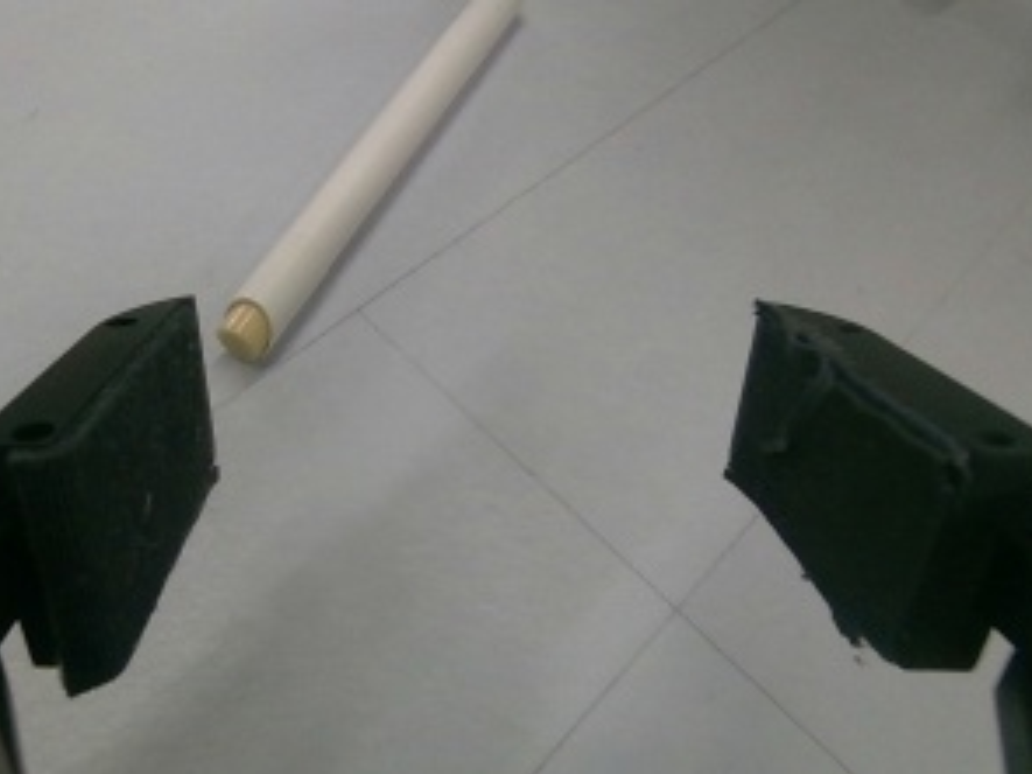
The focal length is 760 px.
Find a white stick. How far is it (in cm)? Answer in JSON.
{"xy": [372, 180], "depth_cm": 18.2}
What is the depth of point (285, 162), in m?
0.191
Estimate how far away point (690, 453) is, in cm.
16.1
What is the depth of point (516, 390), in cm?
16.5
